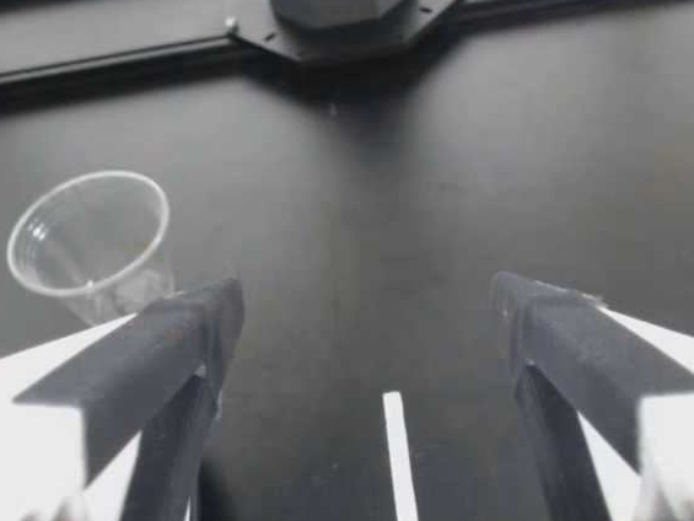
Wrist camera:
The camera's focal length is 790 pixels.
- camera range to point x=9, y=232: 0.541 metres
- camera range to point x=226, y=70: 0.619 metres
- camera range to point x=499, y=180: 0.507 metres
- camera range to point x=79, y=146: 0.587 metres
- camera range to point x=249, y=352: 0.453 metres
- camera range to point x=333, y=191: 0.522 metres
